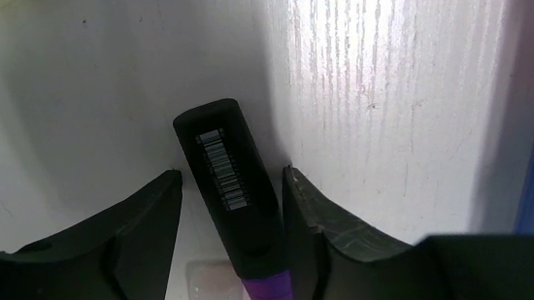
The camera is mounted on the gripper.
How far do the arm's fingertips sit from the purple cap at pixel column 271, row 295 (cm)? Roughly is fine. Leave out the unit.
5
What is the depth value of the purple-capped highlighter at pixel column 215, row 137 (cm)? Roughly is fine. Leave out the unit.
13
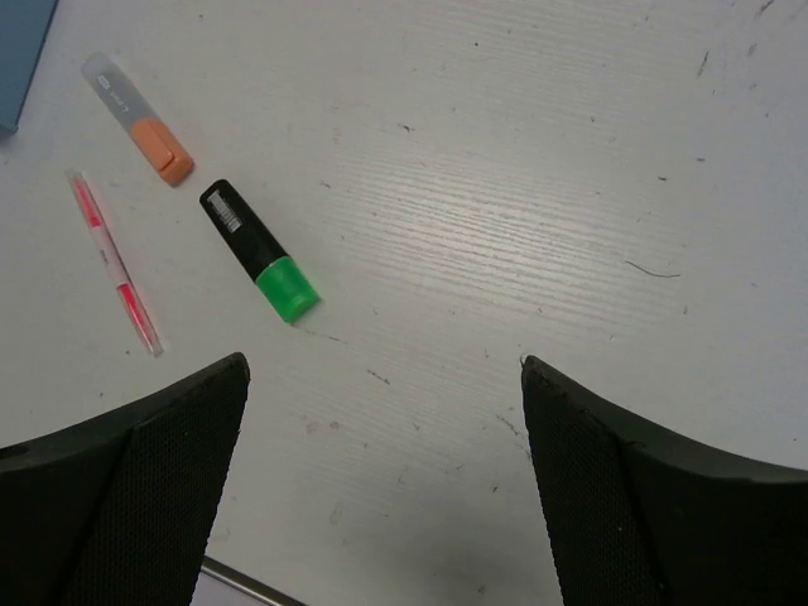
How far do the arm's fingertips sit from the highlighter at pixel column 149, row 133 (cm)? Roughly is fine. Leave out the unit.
28
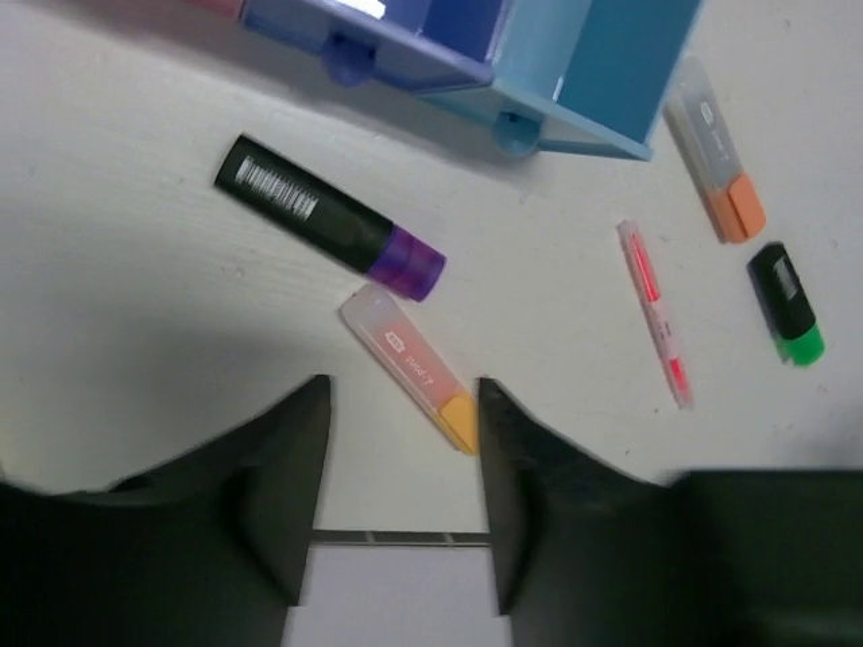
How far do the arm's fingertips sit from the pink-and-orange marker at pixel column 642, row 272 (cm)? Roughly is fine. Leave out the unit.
21
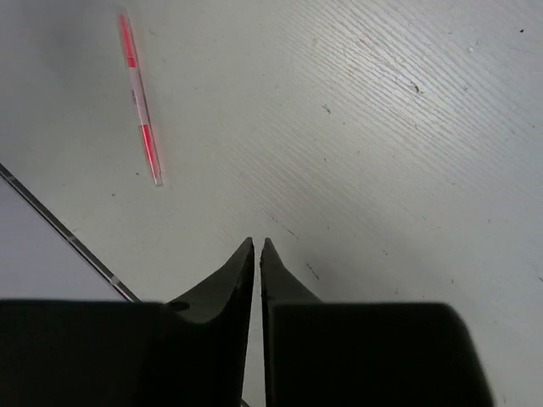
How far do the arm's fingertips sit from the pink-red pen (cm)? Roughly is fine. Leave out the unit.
24
